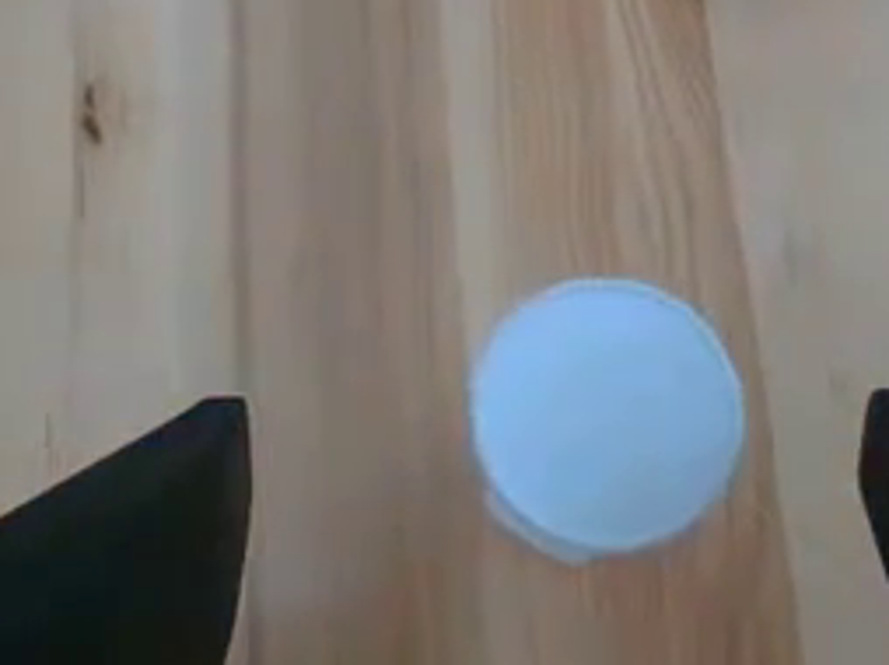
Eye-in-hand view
The white cap has a depth from the camera of 108 mm.
Width-wise, the white cap comes in at 26 mm.
